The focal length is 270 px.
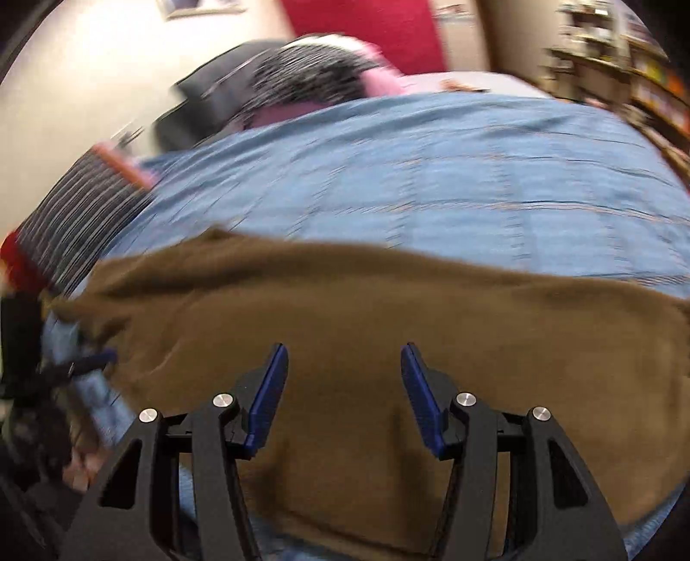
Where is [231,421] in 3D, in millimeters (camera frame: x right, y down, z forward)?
(-34, 43, 68)

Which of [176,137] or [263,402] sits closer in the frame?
[263,402]

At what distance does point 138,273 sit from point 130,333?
3.72 inches

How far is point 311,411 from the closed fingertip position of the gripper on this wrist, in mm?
51

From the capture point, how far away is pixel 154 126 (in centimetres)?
98.6

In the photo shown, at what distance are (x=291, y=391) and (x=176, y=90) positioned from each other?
5.173ft

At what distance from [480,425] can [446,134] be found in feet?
1.627

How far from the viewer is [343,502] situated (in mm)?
104

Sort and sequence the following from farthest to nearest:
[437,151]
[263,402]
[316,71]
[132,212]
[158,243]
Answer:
[316,71] > [132,212] > [158,243] > [437,151] > [263,402]

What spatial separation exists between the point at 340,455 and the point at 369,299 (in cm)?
11.0

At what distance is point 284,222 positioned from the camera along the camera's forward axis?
35.6 cm

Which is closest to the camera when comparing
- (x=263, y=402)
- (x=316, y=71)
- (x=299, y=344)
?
(x=263, y=402)

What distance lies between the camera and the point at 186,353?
8.26 inches

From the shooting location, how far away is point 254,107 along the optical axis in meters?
0.939

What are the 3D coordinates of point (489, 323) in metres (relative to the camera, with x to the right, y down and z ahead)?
(0.094, 0.026, 0.149)

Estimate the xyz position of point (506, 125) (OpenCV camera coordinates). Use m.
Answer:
(0.319, -0.305, 0.373)

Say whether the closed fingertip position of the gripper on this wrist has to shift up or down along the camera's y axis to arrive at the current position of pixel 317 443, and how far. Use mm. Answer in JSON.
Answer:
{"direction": "down", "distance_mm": 57}

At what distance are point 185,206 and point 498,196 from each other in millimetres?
621

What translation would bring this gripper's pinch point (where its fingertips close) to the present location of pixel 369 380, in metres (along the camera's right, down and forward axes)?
(0.015, 0.023, 0.023)

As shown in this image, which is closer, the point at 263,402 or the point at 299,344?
the point at 263,402

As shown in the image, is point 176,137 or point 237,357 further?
point 176,137

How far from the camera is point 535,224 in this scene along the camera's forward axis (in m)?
0.225

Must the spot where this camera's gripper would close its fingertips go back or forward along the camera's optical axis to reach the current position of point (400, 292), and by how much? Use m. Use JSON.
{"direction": "forward", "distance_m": 0.059}

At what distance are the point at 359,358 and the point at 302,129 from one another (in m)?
0.622

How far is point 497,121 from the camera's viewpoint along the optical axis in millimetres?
387

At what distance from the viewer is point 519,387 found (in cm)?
11.8

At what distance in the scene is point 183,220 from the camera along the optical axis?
47.9 cm
